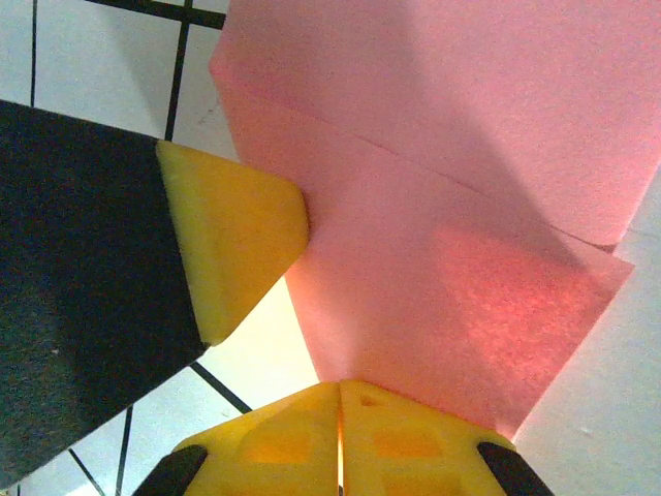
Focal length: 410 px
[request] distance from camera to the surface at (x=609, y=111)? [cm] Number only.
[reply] 6.2
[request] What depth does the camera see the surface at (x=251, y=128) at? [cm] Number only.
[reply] 10.5
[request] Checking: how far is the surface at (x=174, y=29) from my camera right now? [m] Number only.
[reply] 0.118
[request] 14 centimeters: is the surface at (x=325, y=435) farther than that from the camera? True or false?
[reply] false
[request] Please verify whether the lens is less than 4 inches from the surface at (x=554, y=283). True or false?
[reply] true
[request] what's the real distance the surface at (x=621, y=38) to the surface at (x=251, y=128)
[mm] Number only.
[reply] 78
